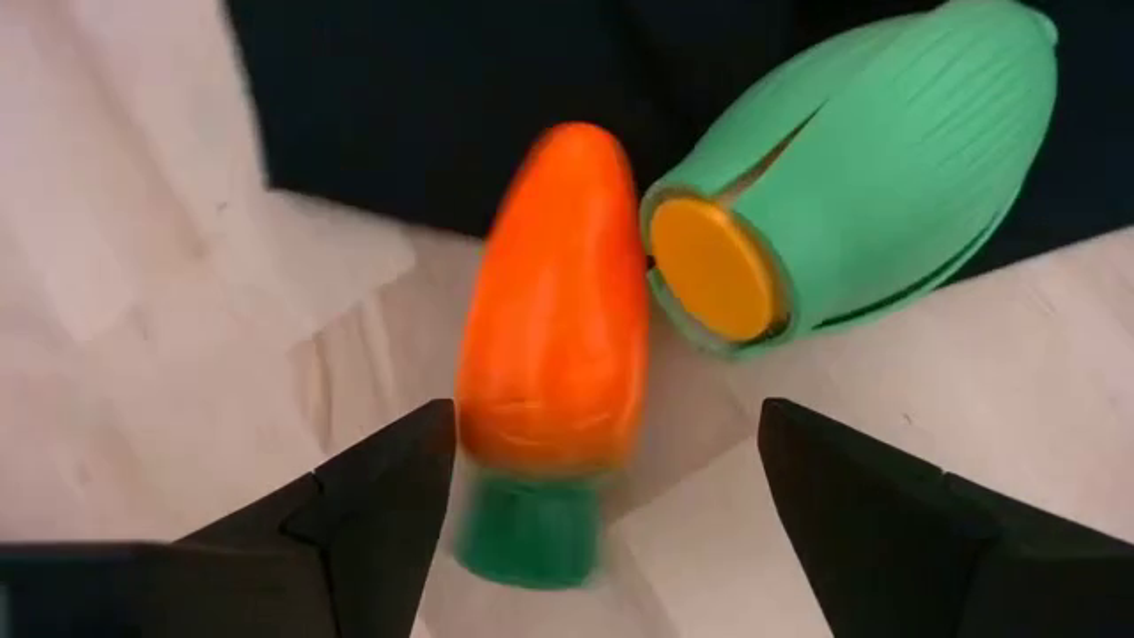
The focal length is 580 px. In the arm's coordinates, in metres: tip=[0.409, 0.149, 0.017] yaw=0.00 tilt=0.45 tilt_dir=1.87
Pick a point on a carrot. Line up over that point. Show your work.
Carrot: pixel (548, 344)
Where the gripper would land: (617, 421)
Error right in the image ≈ -0.012 m
Error up in the image ≈ 0.015 m
Image right, in the arm's axes = (cos(yaw), sin(yaw)) = (cos(0.00), sin(0.00)) = (1.000, 0.000)
Image up, in the arm's axes = (-sin(yaw), cos(yaw)) = (0.000, 1.000)
Move = error right · image right + error up · image up = -0.012 · (1.000, 0.000) + 0.015 · (0.000, 1.000) = (-0.012, 0.015) m
Goal = tip + move = (0.409, 0.149) + (-0.012, 0.015) = (0.397, 0.164) m
Distance to move = √((-0.012)² + 0.015²) = 0.019 m
Lined up to begin with (within 0.02 m)? 0.019 < 0.02, so yes
